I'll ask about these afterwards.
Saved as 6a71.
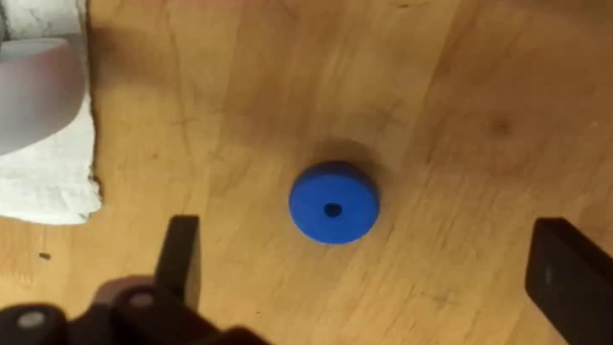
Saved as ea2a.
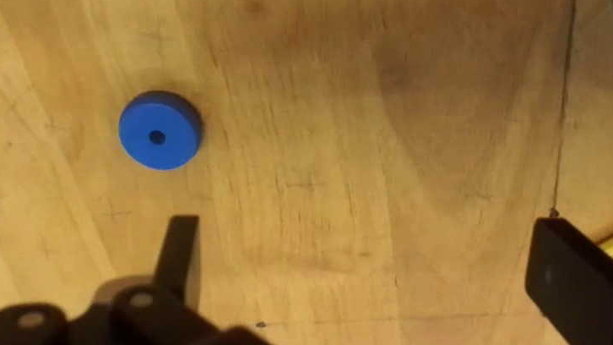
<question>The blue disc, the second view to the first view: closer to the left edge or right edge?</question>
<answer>right edge</answer>
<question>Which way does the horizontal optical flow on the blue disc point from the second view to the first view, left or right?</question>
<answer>right</answer>
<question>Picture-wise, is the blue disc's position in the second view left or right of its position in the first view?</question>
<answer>left</answer>
